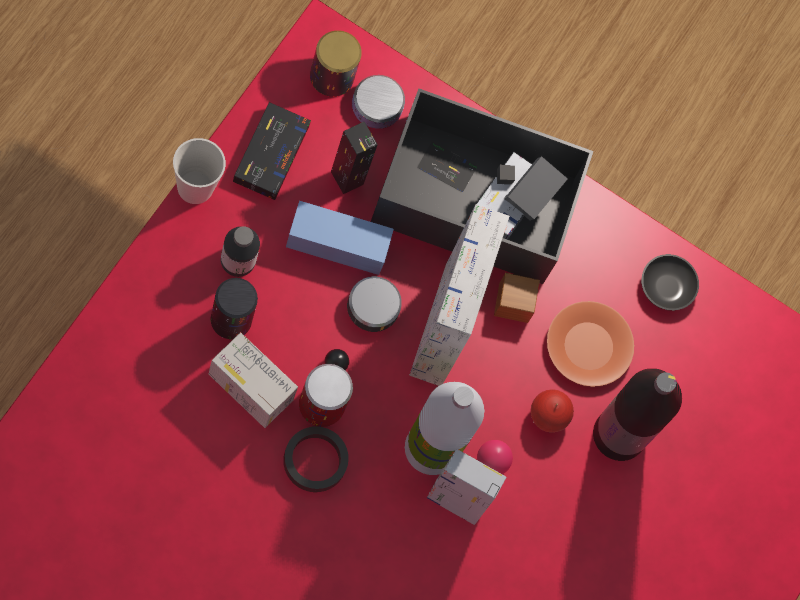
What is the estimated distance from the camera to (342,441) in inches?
149.05

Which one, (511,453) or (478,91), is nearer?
(511,453)

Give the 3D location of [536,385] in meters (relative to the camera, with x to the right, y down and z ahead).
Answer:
(0.220, 0.138, 3.884)

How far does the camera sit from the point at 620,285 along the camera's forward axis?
395.6cm

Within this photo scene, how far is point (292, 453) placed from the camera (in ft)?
12.365

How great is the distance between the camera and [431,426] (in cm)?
360.0

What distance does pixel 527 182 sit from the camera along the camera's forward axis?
3.860 meters

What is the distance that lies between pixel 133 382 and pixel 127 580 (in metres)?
0.315

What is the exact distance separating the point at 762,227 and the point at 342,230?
128.2 cm

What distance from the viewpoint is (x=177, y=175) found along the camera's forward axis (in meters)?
3.789

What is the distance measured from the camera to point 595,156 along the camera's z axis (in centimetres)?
483.5

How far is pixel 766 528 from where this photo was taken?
3864 mm

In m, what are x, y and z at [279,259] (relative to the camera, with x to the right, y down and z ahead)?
(-0.194, -0.065, 3.888)

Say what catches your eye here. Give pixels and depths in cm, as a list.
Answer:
- bottle [240,251]: 378.0 cm

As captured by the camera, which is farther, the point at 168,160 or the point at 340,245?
the point at 168,160

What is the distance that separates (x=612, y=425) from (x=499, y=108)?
1.238 meters

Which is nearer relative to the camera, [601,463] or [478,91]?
[601,463]

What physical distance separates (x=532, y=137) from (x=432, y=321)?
1.265ft
